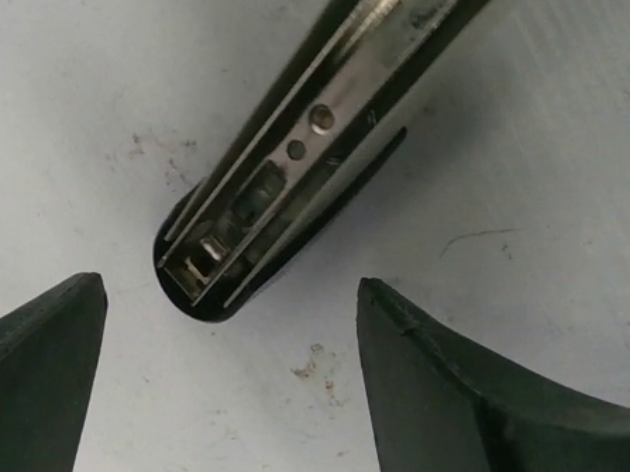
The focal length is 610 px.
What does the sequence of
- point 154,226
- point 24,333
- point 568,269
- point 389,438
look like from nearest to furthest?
point 24,333, point 389,438, point 568,269, point 154,226

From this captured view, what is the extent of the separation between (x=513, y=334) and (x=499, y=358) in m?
0.058

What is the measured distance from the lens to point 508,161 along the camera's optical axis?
13.4cm

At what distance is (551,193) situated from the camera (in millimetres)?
135

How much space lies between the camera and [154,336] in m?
0.194

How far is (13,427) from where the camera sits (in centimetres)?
9.0

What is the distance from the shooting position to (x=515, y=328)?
0.152 metres

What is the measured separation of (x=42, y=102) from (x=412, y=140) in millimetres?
105

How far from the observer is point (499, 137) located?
13.3 cm

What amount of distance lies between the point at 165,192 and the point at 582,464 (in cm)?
13.5

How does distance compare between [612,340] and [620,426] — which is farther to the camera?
[612,340]

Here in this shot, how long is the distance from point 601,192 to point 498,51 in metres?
0.036

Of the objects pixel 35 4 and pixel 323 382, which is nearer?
pixel 35 4

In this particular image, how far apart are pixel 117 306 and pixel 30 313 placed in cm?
8.6

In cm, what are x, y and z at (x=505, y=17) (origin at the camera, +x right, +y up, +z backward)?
(3.7, 4.3, -12.2)

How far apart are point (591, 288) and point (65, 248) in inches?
5.89

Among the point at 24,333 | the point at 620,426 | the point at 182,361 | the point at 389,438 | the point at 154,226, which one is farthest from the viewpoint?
the point at 182,361

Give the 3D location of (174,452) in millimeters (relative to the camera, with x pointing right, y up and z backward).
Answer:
(-51, -78, -218)

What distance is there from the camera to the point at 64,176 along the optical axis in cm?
17.7

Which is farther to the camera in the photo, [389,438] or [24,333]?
[389,438]

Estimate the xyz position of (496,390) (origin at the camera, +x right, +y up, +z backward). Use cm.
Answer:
(2.3, -2.0, -8.3)

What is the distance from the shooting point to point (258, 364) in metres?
0.185

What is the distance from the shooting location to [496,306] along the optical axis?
15.1 centimetres
